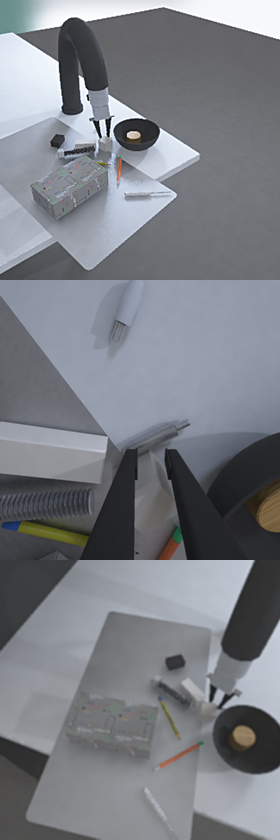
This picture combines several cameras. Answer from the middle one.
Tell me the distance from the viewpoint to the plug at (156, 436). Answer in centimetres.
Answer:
14.2
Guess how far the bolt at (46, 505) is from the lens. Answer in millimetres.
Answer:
147
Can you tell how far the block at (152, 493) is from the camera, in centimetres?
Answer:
13.0
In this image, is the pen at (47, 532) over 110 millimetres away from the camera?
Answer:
yes
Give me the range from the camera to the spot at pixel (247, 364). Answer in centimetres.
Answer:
13.5
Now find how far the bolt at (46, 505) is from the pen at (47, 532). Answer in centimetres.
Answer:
5.2
